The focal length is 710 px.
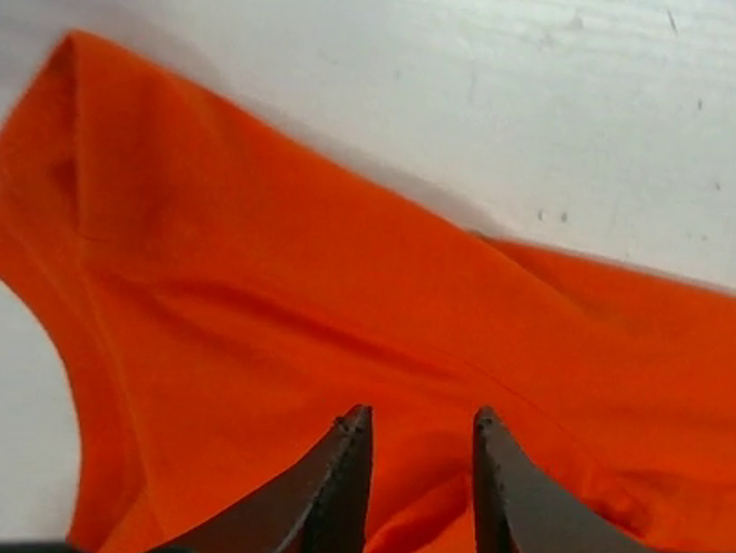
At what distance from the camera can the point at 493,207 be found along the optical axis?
9.06 inches

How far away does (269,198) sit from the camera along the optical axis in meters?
0.217

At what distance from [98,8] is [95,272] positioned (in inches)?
2.96

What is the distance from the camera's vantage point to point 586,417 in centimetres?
24.1

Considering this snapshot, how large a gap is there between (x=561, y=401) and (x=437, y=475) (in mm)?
51

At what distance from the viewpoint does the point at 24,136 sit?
0.724ft

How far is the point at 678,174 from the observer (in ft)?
0.738

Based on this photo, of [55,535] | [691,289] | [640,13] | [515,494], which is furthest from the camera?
[55,535]

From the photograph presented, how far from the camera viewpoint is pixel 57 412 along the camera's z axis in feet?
0.833

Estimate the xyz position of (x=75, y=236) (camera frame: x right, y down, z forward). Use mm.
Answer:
(-87, -11, 224)

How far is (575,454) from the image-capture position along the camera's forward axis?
24.4 centimetres

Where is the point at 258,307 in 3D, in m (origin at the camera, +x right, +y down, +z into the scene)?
(-0.034, 0.010, 0.229)

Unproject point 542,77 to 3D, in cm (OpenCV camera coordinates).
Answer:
(5.4, -6.1, 21.7)

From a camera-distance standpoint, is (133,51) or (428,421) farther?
(428,421)

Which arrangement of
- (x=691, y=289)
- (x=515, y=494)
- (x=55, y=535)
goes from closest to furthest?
1. (x=515, y=494)
2. (x=691, y=289)
3. (x=55, y=535)

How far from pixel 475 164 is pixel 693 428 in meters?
0.127

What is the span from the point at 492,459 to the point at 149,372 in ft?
0.499

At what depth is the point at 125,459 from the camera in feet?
0.814

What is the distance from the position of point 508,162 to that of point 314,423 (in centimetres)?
10.8

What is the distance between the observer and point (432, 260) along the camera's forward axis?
0.219 meters

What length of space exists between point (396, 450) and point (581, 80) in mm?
135
